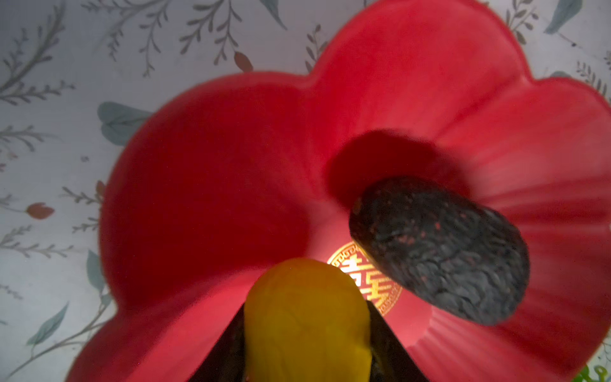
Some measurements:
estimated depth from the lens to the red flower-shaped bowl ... 88 millimetres
